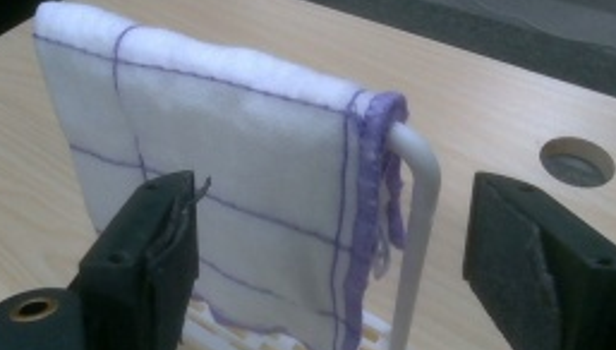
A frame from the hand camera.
Operator: Tell me which of the spot at <214, 288> and the spot at <296, 257> sits nearer to the lens.
Robot: The spot at <296, 257>
Operator: Is the spot at <322, 346> more distant from the camera than 30 centimetres? Reply YES or NO.
Robot: NO
Operator: What's the length of the vector from the spot at <296, 257> to the spot at <214, 288>?
Robot: Approximately 5.6 centimetres
Operator: Which is further into the scene, the spot at <394, 267> or the spot at <171, 207>?
Robot: The spot at <394, 267>
Operator: distance the spot at <394, 267> and the spot at <171, 207>
Robot: Approximately 26.2 centimetres
Operator: From the camera's point of view, is the spot at <168, 267> more than 10 centimetres away? Reply YES or NO.
Robot: NO
Operator: In this picture, how far from the camera is the spot at <149, 329>?
Robot: Approximately 7.0 centimetres
